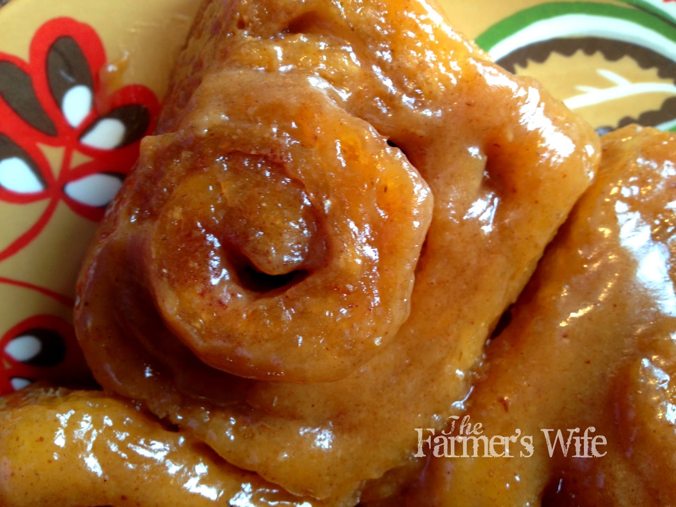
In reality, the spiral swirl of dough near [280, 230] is five centimetres wide.
